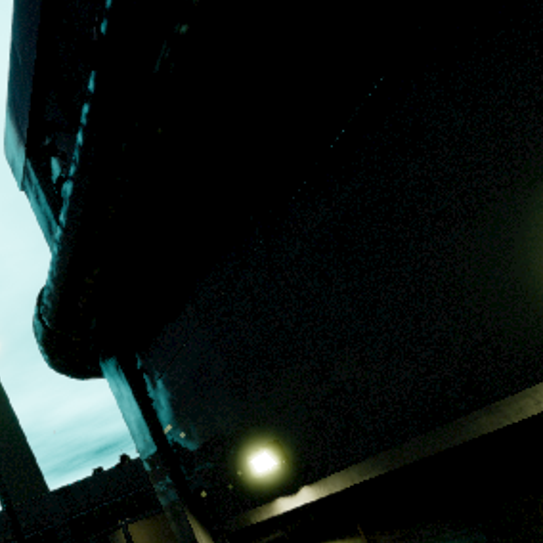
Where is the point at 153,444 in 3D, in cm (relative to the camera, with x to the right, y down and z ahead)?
(-188, 277, 930)

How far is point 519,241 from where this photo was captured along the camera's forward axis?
4.21 m

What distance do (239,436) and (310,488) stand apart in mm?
1303

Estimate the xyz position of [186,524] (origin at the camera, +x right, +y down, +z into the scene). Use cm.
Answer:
(-132, 396, 897)

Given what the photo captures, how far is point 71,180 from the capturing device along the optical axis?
21.6ft

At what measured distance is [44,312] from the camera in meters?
8.71

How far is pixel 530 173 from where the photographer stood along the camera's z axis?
4086 millimetres

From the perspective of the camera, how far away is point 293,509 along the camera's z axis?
6.96 metres

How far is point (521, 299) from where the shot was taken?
4261mm

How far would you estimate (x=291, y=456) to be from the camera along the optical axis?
666cm

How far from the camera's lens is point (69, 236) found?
7077 millimetres

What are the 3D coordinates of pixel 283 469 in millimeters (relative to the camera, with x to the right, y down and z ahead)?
(125, 2269, 6834)

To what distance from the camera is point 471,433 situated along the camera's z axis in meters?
4.73

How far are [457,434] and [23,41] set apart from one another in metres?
8.61

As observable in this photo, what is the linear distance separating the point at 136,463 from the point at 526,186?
160ft
